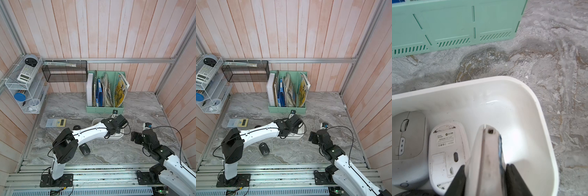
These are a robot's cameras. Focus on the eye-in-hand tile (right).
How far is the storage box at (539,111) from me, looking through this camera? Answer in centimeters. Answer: 14.9 centimeters
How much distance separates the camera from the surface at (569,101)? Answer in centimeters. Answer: 22.9 centimeters
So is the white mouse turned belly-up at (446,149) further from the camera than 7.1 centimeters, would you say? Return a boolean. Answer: True
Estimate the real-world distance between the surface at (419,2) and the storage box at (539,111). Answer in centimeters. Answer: 18.8 centimeters
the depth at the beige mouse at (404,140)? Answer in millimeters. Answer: 157 millimeters
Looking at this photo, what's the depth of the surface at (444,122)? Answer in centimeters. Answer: 17.9 centimeters
